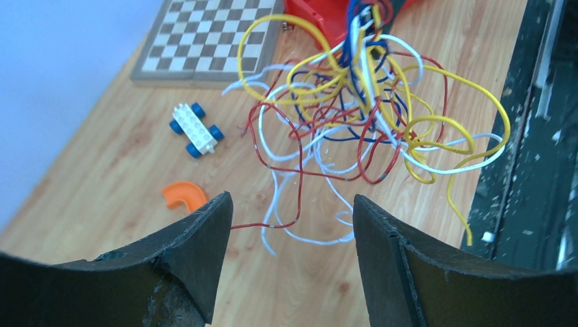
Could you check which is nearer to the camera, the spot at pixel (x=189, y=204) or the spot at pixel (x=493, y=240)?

the spot at pixel (x=493, y=240)

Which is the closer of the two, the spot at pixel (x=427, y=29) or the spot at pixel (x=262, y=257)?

the spot at pixel (x=262, y=257)

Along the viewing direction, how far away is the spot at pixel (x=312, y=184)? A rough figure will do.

0.44 meters

